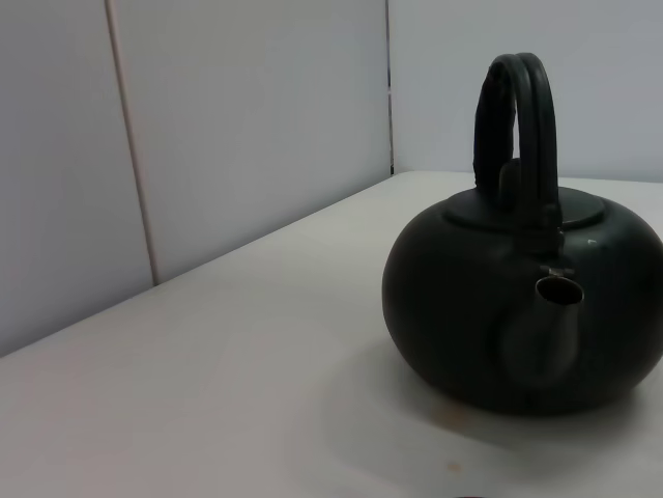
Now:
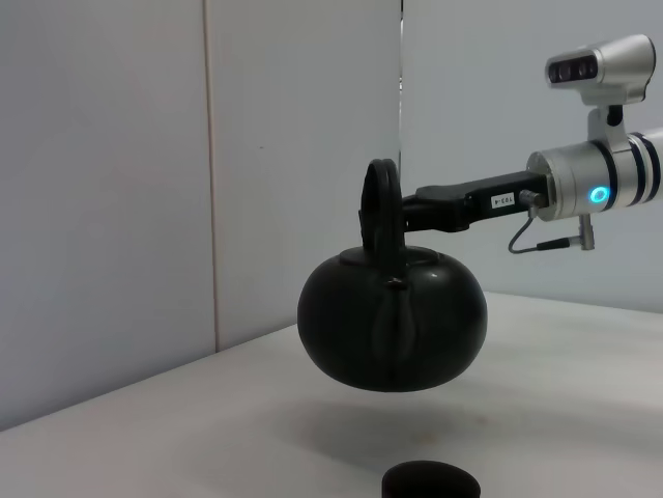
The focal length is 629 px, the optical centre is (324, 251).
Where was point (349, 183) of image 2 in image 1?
[322, 44]
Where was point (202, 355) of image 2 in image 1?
[135, 291]
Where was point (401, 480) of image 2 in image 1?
out of view
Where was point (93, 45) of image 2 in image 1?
out of view
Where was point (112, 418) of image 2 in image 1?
out of view
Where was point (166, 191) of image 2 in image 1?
[39, 62]
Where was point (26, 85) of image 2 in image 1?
out of view
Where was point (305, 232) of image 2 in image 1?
[266, 115]
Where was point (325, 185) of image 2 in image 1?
[289, 47]
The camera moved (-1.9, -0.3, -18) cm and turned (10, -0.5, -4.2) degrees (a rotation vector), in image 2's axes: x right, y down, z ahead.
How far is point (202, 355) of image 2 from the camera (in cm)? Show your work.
Match in image 1: (135, 291)
Lens distortion: small
Without the rotation = (135, 291) rotated by (-10, 0.5, 4.2) degrees = (130, 389)
Parallax in x = 130 - 202 = -72 px
Pixels from centre = 130 - 324 = -194 px
Depth = (focal length * move right - pixels from centre * move ahead) / parallax = (629 * (-1.9) - (-194) * (-18)) / (-72) = (-1195.1 - 3492) / (-72) = -4687.1 / (-72) = 65.1 cm
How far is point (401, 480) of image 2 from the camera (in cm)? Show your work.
Match in image 1: out of view, so can't triangulate
Estimated depth: about 35.3 cm
